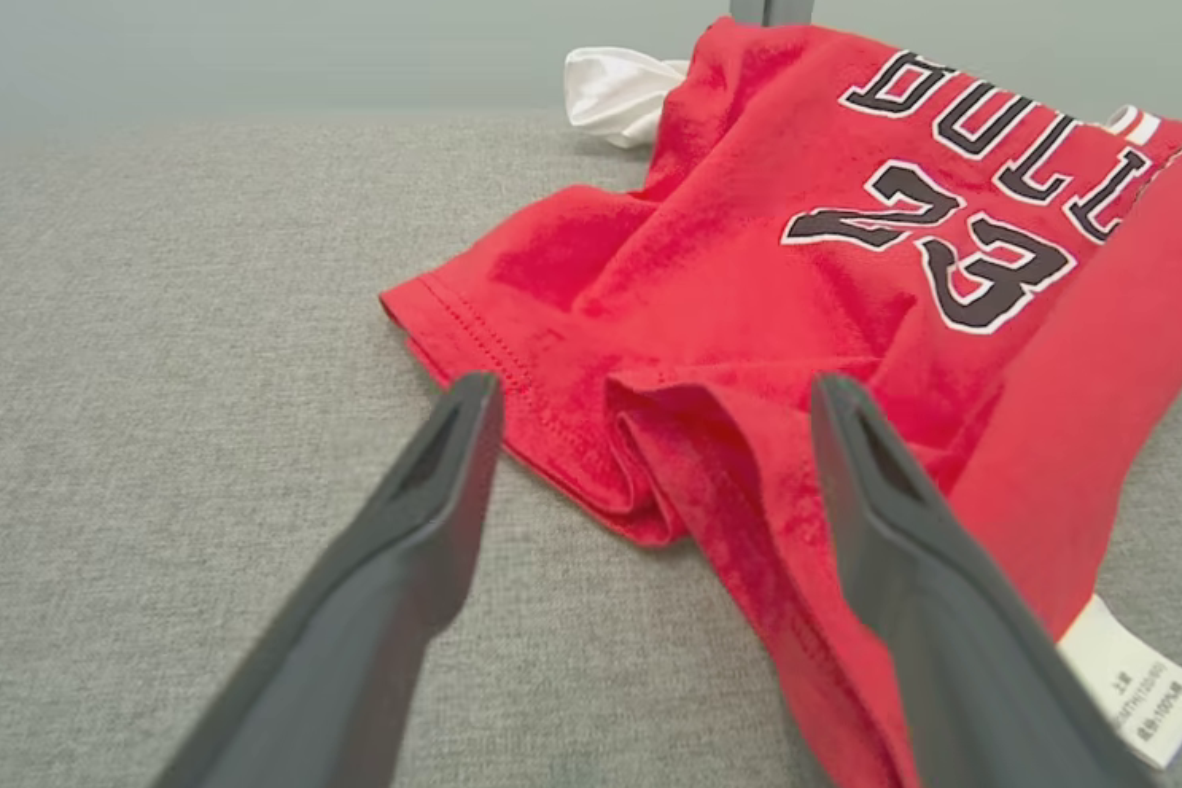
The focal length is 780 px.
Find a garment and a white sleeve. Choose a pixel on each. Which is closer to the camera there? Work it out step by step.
Garment: pixel (933, 241), depth ≈ 27.9 cm
White sleeve: pixel (622, 81), depth ≈ 33.8 cm
Comparison: 27.9 < 33.8
Closer: garment
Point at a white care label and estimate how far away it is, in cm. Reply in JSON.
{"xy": [1152, 698], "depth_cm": 17.0}
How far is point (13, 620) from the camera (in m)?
0.174
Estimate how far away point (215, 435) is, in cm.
21.7
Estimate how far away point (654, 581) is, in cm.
18.9
